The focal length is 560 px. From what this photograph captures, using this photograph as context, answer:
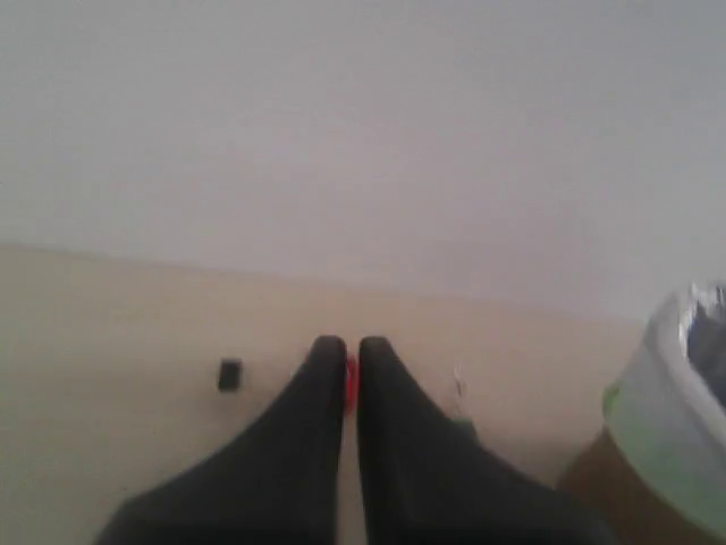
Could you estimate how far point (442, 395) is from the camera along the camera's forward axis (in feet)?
2.079

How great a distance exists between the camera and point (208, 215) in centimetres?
64.4

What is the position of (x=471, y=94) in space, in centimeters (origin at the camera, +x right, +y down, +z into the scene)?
(11.2, -15.4, 56.6)

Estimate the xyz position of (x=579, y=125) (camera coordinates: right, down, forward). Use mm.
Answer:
(229, -128, 589)

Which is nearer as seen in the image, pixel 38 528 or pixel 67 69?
pixel 38 528

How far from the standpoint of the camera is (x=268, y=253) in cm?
68.3

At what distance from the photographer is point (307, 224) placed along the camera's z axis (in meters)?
0.657

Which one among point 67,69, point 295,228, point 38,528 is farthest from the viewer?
point 295,228

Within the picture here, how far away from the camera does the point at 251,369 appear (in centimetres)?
61.3

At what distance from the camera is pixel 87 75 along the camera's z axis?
54.0 cm

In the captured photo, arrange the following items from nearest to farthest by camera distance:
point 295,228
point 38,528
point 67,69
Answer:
point 38,528 → point 67,69 → point 295,228

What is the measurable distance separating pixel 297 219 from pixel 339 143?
11.0cm

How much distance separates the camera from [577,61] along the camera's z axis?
0.547 m

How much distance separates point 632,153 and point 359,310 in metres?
0.369

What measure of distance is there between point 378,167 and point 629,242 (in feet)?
1.086

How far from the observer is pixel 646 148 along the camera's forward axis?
1.991 ft

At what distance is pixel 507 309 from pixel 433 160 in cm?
26.6

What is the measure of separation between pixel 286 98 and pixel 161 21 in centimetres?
12.9

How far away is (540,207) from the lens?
0.654 meters

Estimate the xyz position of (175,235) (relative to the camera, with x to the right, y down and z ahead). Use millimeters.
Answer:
(-219, -14, 660)

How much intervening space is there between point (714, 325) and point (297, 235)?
426mm

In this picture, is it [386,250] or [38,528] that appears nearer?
[38,528]

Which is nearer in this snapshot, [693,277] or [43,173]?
[43,173]
